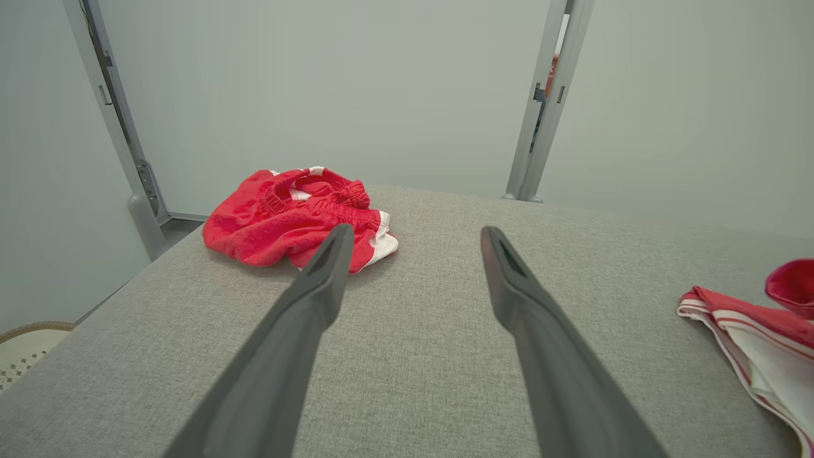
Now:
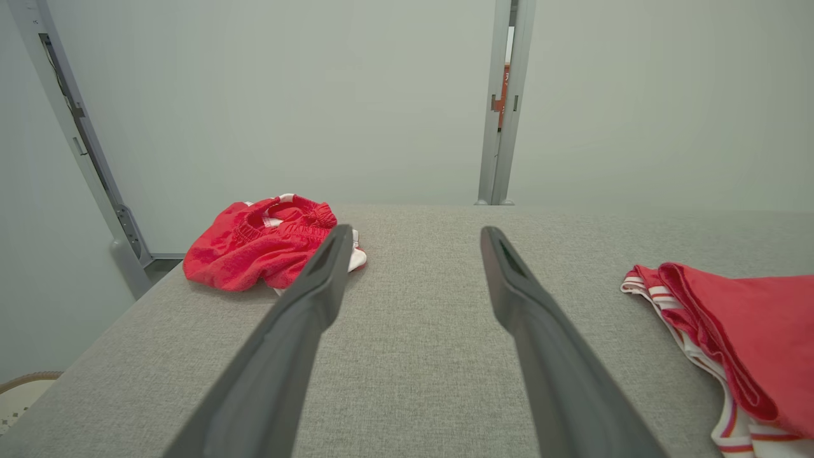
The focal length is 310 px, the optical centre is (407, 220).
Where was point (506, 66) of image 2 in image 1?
[555, 57]
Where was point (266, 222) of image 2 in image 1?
[293, 195]
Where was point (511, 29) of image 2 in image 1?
[566, 16]
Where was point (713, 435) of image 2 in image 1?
out of view
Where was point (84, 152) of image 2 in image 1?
[108, 102]
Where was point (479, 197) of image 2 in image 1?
[507, 190]
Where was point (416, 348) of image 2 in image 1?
[451, 353]
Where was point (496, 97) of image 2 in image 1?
[540, 85]
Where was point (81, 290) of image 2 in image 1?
[96, 243]
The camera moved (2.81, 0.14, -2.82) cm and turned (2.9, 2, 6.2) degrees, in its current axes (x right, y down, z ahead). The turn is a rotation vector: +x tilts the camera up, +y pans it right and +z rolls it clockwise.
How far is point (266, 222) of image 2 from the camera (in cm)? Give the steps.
In image 1: (293, 195)
Lens distortion: small
With the camera's turn undone = (293, 195) rotated by (-2.9, -2, -6.2) degrees = (280, 224)
Shift in x = 280 - 266 = 14 px
Pixels from centre = 280 - 407 = -127 px
Depth = (focal length · move right - pixels from centre · move ahead) / shift = (310 · 2.81 - (-127) · (-2.82)) / 14 = (871.1 - 358.14) / 14 = 512.96 / 14 = 36.6 cm
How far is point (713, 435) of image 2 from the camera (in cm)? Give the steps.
In image 1: out of view, so can't triangulate
Estimated depth ≈ 18.3 cm
